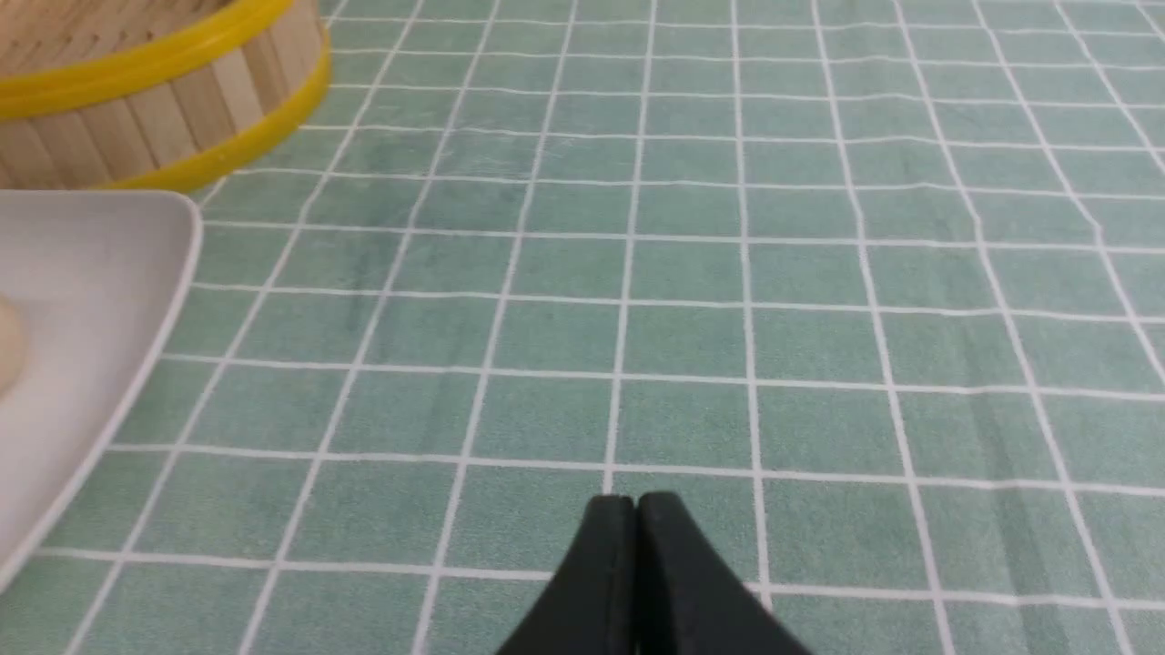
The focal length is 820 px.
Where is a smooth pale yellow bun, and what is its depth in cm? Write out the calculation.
Position in the image: (14, 342)
Edge pixels: (13, 306), (13, 382)
Size in pixels = 382 - 306 = 76 px
Physical size ≈ 2.7 cm
Depth = focal length * physical size / size in pixels = 820 * 2.7 / 76 = 29.1 cm
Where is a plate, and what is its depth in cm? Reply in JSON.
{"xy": [98, 246], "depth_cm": 34.3}
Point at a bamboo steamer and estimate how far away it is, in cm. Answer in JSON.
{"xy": [159, 87], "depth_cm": 35.7}
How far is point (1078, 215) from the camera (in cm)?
35.9
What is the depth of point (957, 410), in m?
0.288
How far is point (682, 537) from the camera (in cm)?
10.0
